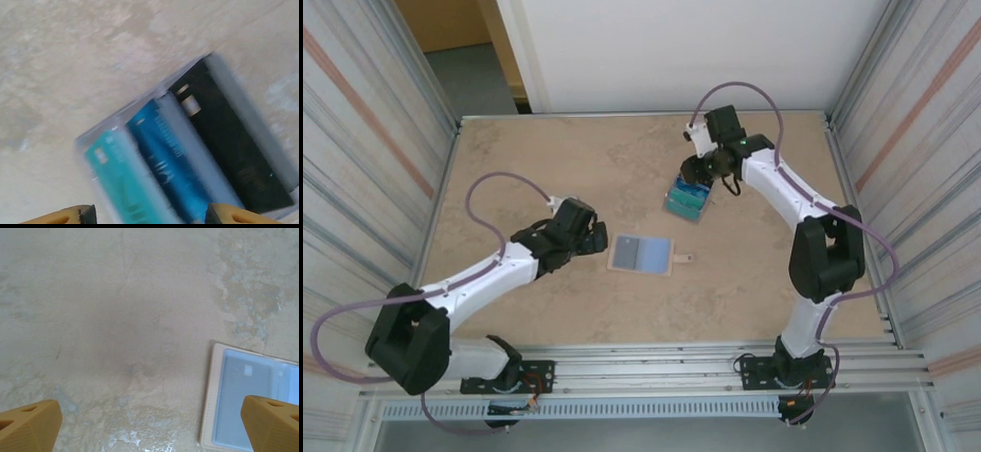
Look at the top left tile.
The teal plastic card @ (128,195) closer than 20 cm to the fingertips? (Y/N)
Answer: Y
